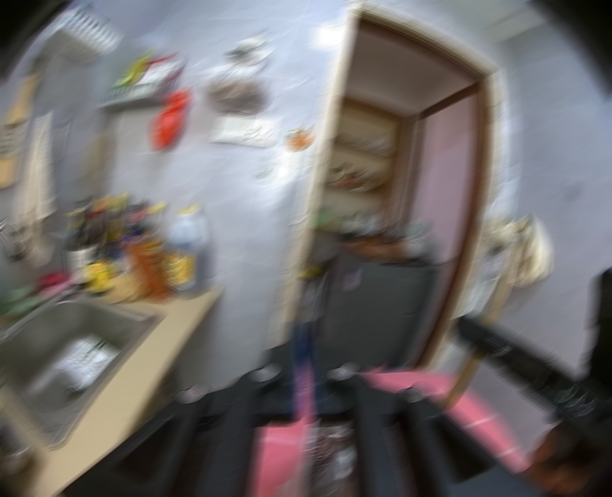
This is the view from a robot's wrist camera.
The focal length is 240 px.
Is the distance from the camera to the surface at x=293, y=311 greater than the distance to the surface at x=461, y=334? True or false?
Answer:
True
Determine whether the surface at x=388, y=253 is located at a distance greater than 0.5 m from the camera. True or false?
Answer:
True
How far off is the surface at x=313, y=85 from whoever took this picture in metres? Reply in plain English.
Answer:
The camera sees the surface at x=313, y=85 at a depth of 0.57 m.
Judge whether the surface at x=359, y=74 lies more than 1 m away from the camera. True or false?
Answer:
True
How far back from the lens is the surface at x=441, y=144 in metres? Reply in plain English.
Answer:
The surface at x=441, y=144 sits 1.26 m from the camera.
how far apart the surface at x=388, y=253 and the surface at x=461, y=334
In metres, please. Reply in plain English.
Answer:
The surface at x=388, y=253 and the surface at x=461, y=334 sit about 1.16 m from each other.
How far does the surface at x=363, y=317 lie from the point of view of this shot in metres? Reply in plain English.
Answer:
The range from the camera to the surface at x=363, y=317 is 1.20 m.
